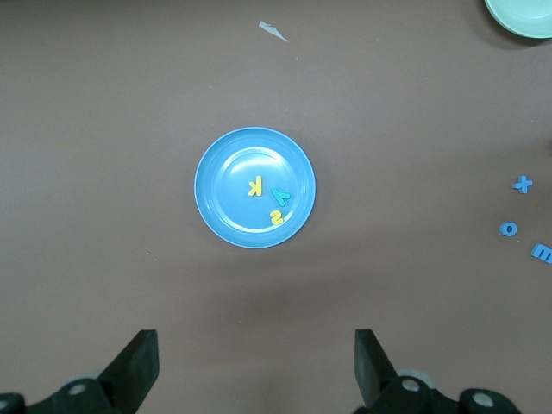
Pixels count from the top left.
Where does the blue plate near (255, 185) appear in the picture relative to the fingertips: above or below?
above
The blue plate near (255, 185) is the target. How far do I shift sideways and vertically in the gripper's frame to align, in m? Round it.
0.03 meters to the left and 0.07 meters up
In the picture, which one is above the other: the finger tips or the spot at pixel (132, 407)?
the finger tips
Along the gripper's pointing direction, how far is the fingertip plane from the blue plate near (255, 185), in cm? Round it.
approximately 40 centimeters
